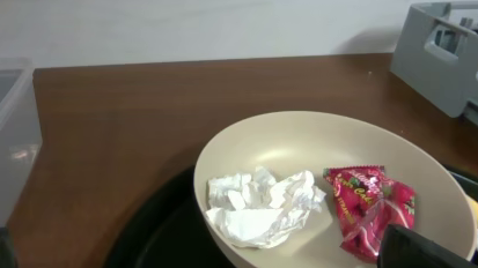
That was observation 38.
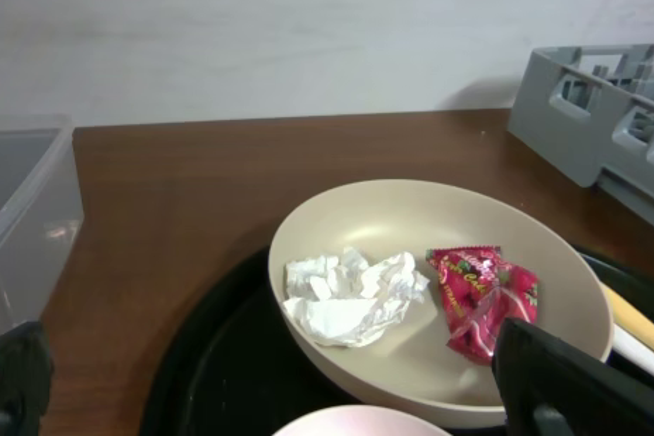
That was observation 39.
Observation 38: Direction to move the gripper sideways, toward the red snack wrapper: right.
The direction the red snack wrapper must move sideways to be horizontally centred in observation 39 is left.
